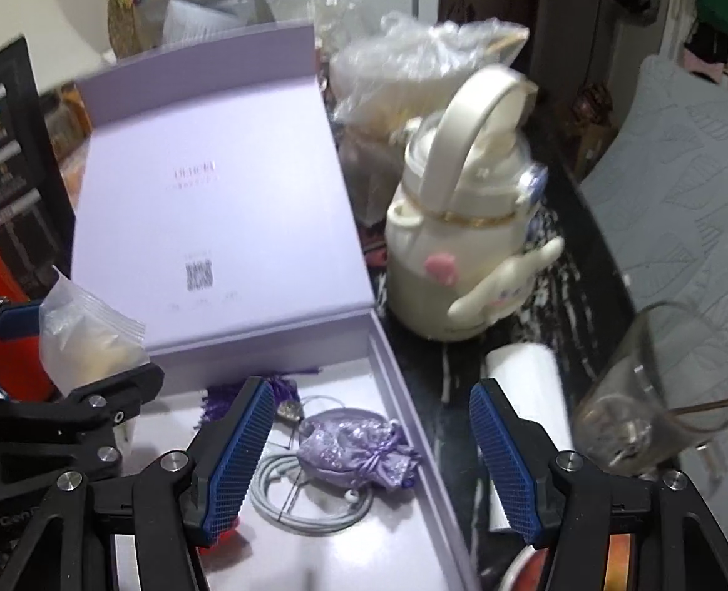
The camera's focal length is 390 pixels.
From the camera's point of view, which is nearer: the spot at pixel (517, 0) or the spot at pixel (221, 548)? the spot at pixel (221, 548)
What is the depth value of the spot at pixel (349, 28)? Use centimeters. about 48.7 centimeters
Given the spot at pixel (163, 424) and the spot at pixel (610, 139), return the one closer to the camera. the spot at pixel (163, 424)
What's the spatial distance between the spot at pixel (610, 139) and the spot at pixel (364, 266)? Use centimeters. about 208.3 centimeters
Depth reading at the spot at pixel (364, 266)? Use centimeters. about 25.3 centimeters
